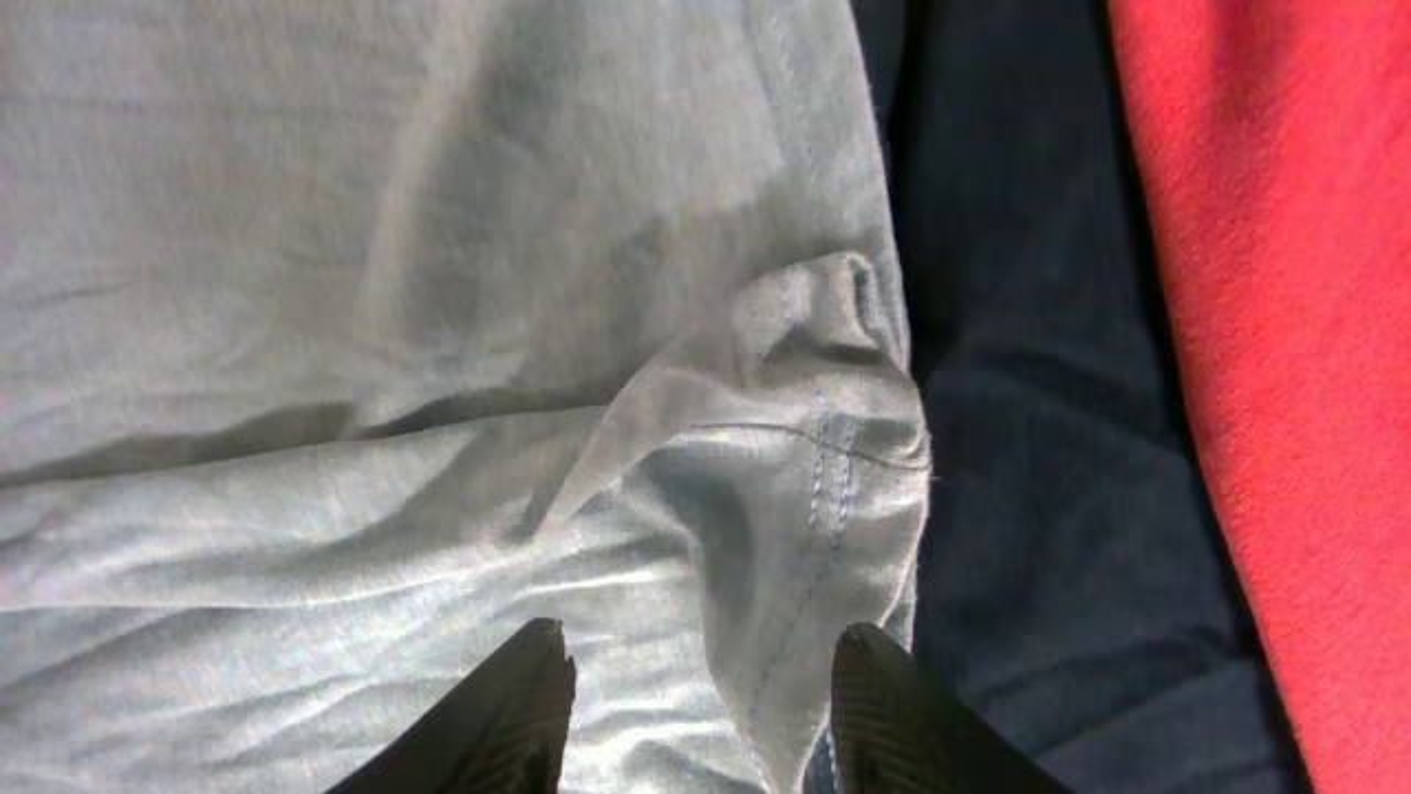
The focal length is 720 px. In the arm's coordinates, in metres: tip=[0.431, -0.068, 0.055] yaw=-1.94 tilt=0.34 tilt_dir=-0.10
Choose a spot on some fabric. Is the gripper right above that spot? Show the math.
Fabric: pixel (453, 316)
Going straight down, the gripper lands at: (720, 552)
Error right in the image ≈ -0.060 m
Error up in the image ≈ 0.045 m
Image right, in the arm's axes = (cos(yaw), sin(yaw)) = (cos(-1.94), sin(-1.94)) = (-0.361, -0.933)
Image up, in the arm's axes = (-sin(yaw), cos(yaw)) = (0.933, -0.361)
Move = error right · image right + error up · image up = -0.060 · (-0.361, -0.933) + 0.045 · (0.933, -0.361) = (0.064, 0.040) m
Target = tip + move = (0.431, -0.068) + (0.064, 0.040) = (0.495, -0.028) m
Distance to move = √(0.064² + 0.040²) = 0.075 m
Lined up (within 0.02 m)? 0.075 ≥ 0.02, so no
